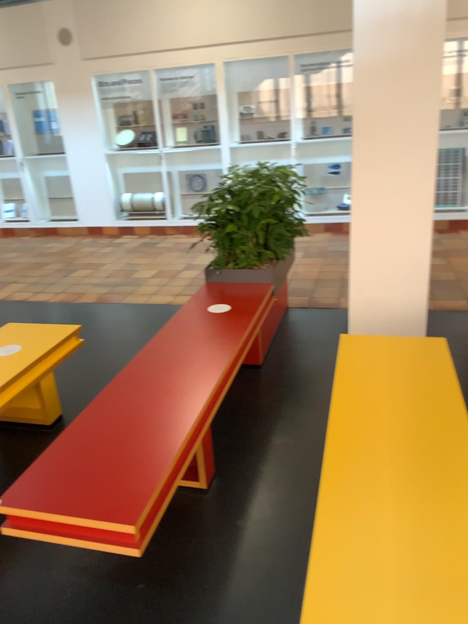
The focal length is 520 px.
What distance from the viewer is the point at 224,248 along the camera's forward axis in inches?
143

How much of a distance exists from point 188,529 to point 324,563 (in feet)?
2.88

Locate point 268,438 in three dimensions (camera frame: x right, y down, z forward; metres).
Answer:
(0.18, 0.68, 2.62)

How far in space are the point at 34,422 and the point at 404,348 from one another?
1951 millimetres

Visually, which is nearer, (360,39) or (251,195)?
(360,39)

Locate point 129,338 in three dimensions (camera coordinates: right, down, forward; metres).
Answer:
(-0.78, 0.25, 3.89)

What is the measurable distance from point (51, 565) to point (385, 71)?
302 centimetres

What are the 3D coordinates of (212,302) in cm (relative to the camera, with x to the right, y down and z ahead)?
(-13, -2, 326)

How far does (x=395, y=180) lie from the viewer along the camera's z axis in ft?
10.5

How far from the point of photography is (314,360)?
132 inches

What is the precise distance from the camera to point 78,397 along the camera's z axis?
10.4 ft

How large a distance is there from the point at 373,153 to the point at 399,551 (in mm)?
2448

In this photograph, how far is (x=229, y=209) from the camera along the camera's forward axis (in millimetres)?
3568

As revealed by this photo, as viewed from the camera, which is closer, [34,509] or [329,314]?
[34,509]

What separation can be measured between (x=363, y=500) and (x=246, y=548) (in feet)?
2.11

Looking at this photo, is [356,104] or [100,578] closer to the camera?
[100,578]

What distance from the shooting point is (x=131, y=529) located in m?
1.58

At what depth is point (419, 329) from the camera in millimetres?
3531

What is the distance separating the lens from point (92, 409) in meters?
2.16

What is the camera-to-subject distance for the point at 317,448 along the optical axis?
2.50 metres

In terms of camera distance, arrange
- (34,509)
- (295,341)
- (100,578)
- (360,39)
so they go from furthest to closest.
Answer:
(295,341)
(360,39)
(100,578)
(34,509)

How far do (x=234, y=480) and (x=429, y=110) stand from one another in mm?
2353

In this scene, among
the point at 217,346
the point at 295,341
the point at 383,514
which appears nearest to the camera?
the point at 383,514
